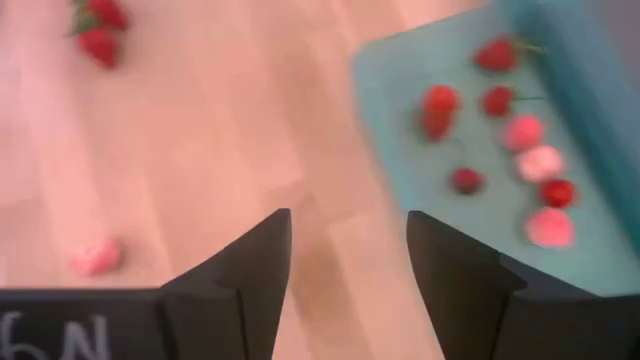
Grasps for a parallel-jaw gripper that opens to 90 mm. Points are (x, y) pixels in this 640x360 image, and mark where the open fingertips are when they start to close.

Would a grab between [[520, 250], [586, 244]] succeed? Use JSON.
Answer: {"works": false, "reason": "slips"}

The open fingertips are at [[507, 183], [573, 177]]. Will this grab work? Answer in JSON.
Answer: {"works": true}

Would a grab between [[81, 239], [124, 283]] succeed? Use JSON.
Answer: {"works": true}

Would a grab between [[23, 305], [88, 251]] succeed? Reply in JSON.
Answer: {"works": false, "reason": "finger_hits_object"}

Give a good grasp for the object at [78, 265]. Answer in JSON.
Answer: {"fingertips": [[104, 288], [108, 228]]}

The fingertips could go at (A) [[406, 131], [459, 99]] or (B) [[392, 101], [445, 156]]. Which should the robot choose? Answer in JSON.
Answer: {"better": "A", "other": "slips"}

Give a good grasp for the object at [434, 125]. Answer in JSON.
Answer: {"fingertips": [[417, 150], [448, 81]]}

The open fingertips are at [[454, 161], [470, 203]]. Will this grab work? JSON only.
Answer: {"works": true}

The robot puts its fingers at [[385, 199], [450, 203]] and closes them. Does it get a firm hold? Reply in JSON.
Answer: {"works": false, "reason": "misses"}

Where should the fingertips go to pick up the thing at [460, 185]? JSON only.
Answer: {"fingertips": [[451, 198], [480, 167]]}

